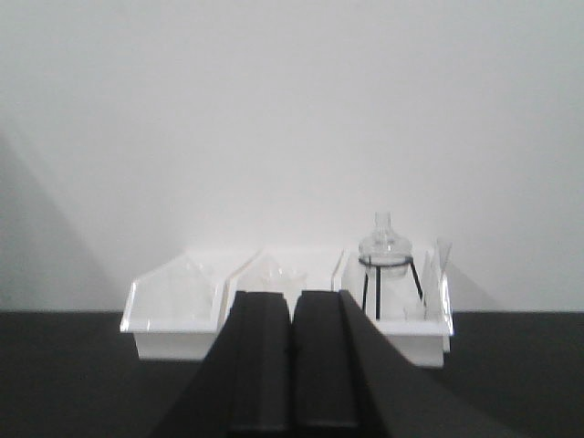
Input: So which is further, the surface at x=367, y=212 or the surface at x=404, y=378?
Output: The surface at x=367, y=212
Input: Less than 130 cm between the lens and the surface at x=103, y=80?
Output: Yes
Input: How far is the surface at x=129, y=383 away from the surface at x=116, y=161?
Output: Approximately 44.7 cm
Input: How much is the distance from the surface at x=367, y=212 to the surface at x=365, y=337?
Output: Approximately 72.0 cm
Input: Give me the depth of the surface at x=432, y=266.
Output: Approximately 66.9 cm
Input: The surface at x=365, y=337 and the surface at x=129, y=383: how much farther off is the second one?
Output: Approximately 51.6 cm
Input: Give the depth of the surface at x=116, y=161 relative to the camera.
Output: Approximately 89.0 cm
Input: Please determine how far apart the surface at x=432, y=266 and the surface at x=103, y=80 are.
Output: Approximately 68.7 cm
